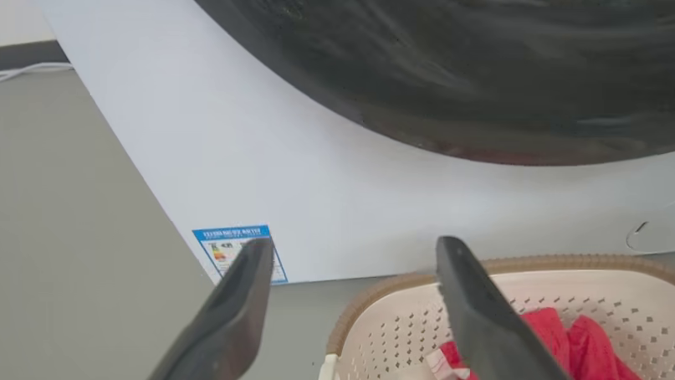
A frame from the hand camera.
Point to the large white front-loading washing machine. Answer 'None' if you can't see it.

(296, 177)

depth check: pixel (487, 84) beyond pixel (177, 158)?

No.

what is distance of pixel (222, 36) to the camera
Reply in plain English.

The camera is separated from pixel (222, 36) by 0.247 m.

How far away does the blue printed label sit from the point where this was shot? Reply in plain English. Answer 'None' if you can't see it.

Measured from the camera, the blue printed label is 0.438 m away.

